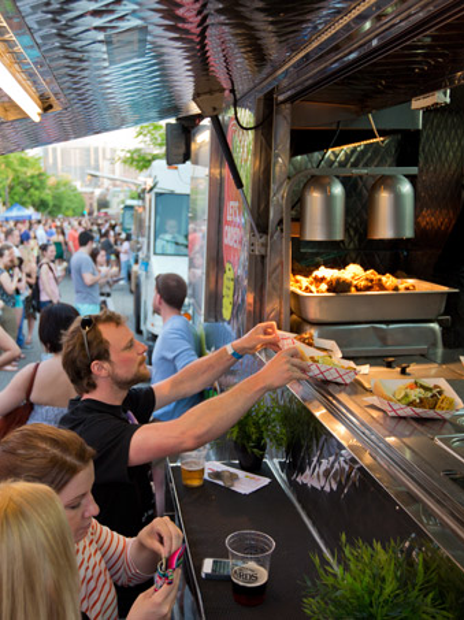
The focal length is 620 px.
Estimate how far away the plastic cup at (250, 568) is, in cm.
232.6
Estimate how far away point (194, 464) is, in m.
3.238
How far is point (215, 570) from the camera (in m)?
2.441
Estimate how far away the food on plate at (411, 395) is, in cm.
283.8
